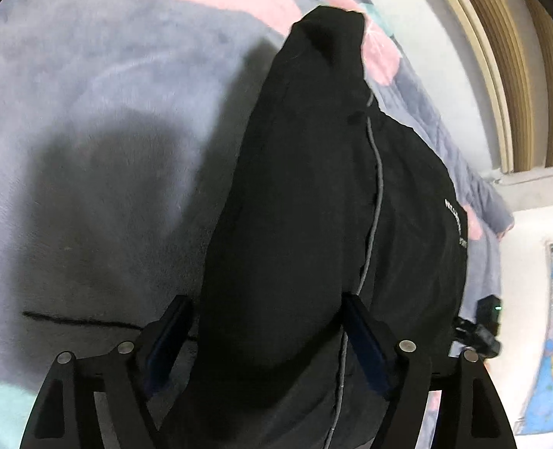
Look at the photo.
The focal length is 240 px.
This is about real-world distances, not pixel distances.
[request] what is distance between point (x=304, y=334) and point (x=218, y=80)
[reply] 5.9 inches
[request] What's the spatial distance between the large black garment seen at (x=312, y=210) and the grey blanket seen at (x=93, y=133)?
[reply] 4.4 inches
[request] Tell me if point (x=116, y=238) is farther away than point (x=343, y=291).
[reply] no
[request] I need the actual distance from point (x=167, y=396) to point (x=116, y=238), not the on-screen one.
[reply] 3.2 inches
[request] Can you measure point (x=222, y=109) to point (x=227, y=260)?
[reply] 3.6 inches
